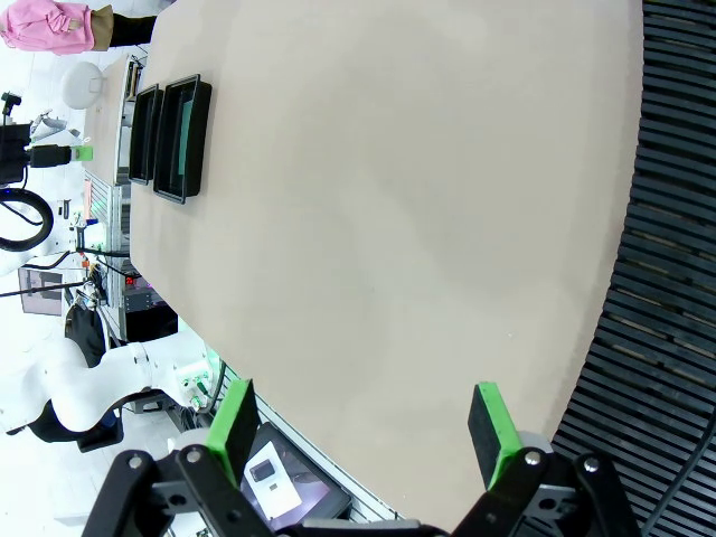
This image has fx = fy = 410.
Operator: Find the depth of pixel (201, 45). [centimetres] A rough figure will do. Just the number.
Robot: 52
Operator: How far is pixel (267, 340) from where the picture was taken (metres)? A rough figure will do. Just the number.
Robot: 0.46
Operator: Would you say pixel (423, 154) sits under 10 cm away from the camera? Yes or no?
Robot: no
